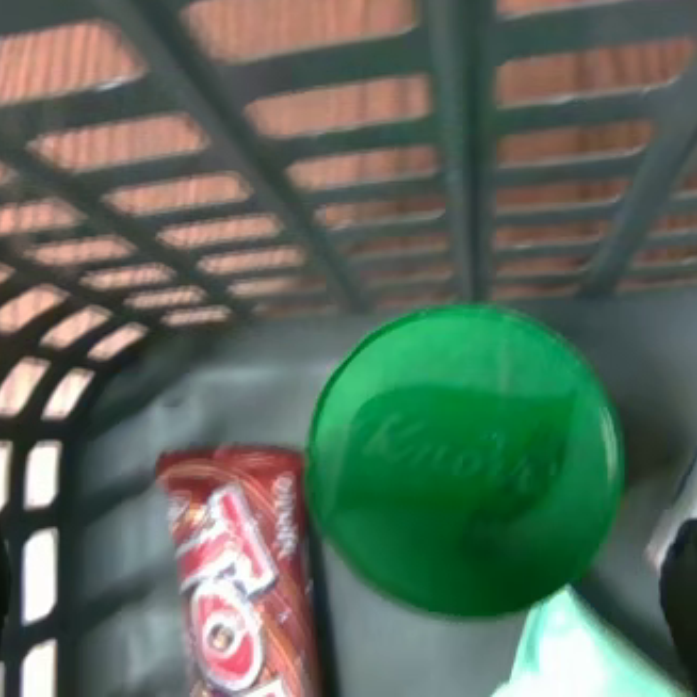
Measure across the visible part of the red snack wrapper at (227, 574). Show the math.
Physical size ≈ 4.0 cm
Edge pixels: (179, 578), (306, 569)
Size in pixels = √((306 - 179)² + (578 - 569)²) = 127 px
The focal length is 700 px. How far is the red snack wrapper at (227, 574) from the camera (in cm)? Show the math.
Distance from the camera = focal length × physical size / size in pixels = 700 × 4.0 / 127 = 22.0 cm
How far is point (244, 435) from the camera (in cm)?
23.4
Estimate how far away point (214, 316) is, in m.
0.213
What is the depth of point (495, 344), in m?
0.139
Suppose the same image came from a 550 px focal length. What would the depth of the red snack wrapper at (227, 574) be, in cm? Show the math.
Distance from the camera = focal length × physical size / size in pixels = 550 × 4.0 / 127 = 17.3 cm
